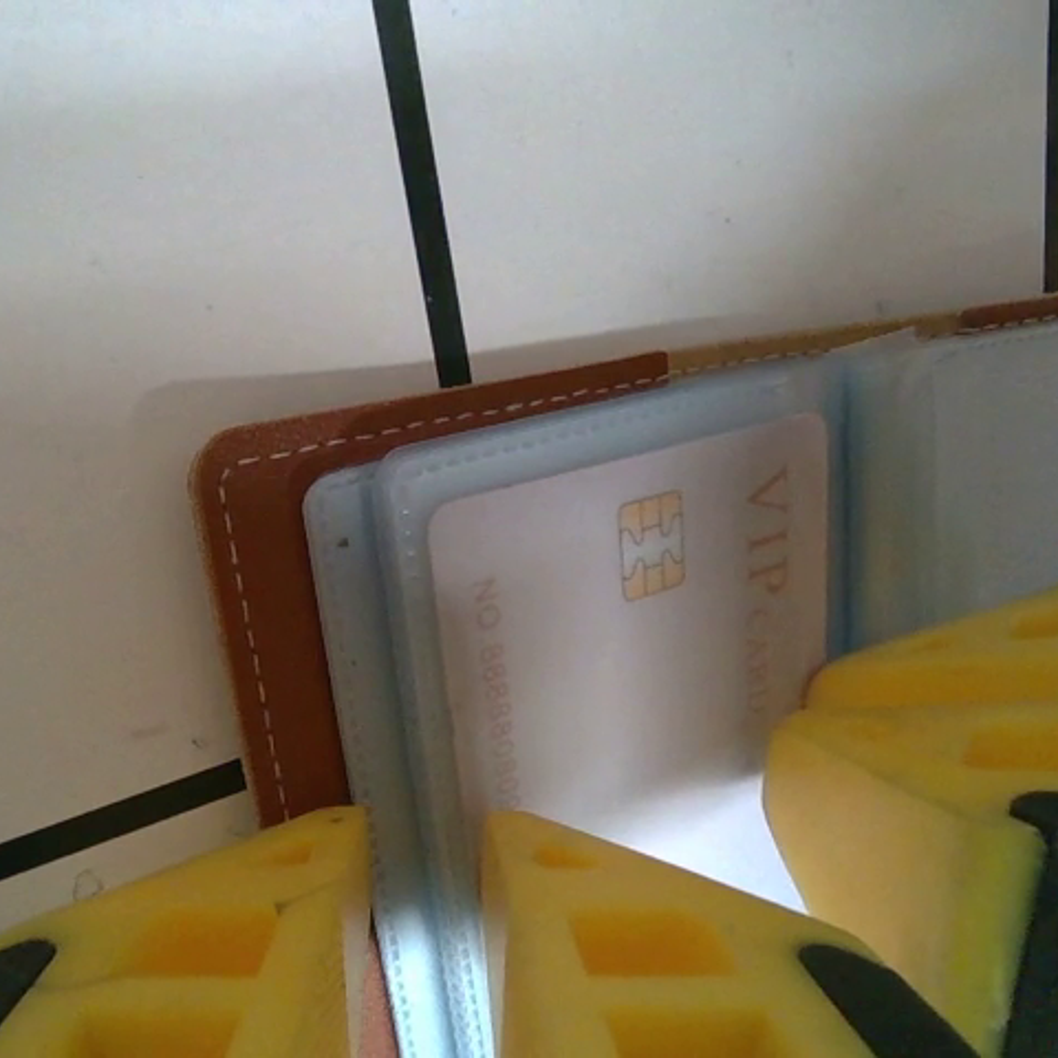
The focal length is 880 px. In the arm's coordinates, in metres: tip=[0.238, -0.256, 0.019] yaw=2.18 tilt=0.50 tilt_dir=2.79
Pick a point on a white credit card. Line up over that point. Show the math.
White credit card: pixel (633, 605)
Going straight down, the gripper lands at: (425, 851)
Gap right in the image ≈ 0.023 m
Gap up in the image ≈ 0.026 m
Image right, in the arm's axes = (cos(yaw), sin(yaw)) = (cos(2.18), sin(2.18)) = (-0.572, 0.820)
Image up, in the arm's axes = (-sin(yaw), cos(yaw)) = (-0.820, -0.572)
Move = gap right × image right + gap up × image up = 0.023 × (-0.572, 0.820) + 0.026 × (-0.820, -0.572) = (-0.034, 0.004) m
New position = tip + move = (0.238, -0.256) + (-0.034, 0.004) = (0.204, -0.252) m
Distance to move = √((-0.034)² + 0.004²) = 0.034 m
Lined up before moving (within 0.02 m)? 0.034 ≥ 0.02, so no
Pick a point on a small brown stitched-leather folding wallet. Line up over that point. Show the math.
Small brown stitched-leather folding wallet: pixel (953, 424)
Going straight down, the gripper lands at: (425, 851)
Gap right in the image ≈ 0.070 m
Gap up in the image ≈ 0.045 m
Image right, in the arm's axes = (cos(yaw), sin(yaw)) = (cos(2.18), sin(2.18)) = (-0.572, 0.820)
Image up, in the arm's axes = (-sin(yaw), cos(yaw)) = (-0.820, -0.572)
Move = gap right × image right + gap up × image up = 0.070 × (-0.572, 0.820) + 0.045 × (-0.820, -0.572) = (-0.077, 0.032) m
New position = tip + move = (0.238, -0.256) + (-0.077, 0.032) = (0.161, -0.224) m
Distance to move = √((-0.077)² + 0.032²) = 0.083 m
Lined up before moving (within 0.02 m)? 0.083 ≥ 0.02, so no
